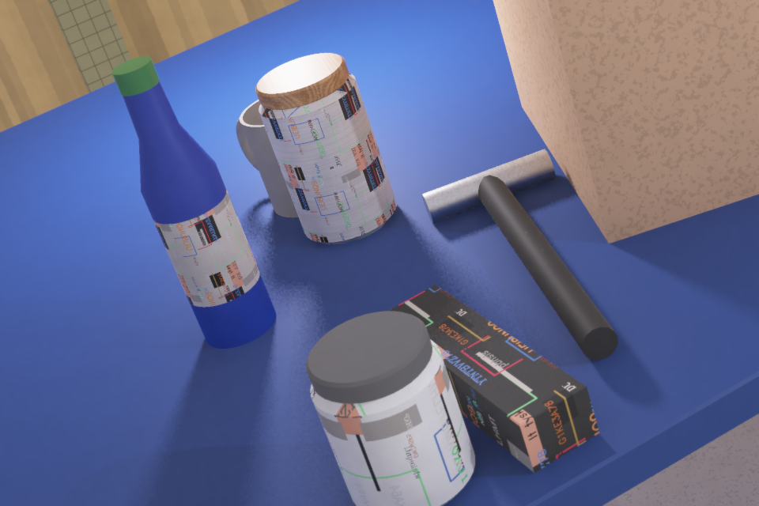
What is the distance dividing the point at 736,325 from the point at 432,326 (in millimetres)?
199

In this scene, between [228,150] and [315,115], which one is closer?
[315,115]

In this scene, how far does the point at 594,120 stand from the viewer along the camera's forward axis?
926 millimetres

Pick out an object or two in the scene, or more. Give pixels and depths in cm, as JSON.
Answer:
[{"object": "hammer", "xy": [529, 243], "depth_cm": 95.8}]

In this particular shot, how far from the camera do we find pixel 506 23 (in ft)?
3.764

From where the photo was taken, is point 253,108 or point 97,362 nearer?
point 97,362

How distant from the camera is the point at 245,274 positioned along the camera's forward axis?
0.990 meters

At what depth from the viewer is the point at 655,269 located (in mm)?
922

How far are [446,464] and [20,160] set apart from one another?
950 millimetres

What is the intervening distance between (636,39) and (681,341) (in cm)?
21.6

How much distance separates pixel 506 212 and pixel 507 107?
261 millimetres

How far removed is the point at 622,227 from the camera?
96.8cm

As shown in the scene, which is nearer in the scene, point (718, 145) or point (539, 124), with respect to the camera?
point (718, 145)

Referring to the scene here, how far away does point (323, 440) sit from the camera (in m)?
0.864

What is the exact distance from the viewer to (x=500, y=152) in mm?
1167

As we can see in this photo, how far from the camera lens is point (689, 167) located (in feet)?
3.124

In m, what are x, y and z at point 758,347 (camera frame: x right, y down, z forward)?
(0.238, 0.059, 0.810)

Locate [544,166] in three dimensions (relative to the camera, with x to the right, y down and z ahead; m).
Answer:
(0.137, -0.072, 1.074)
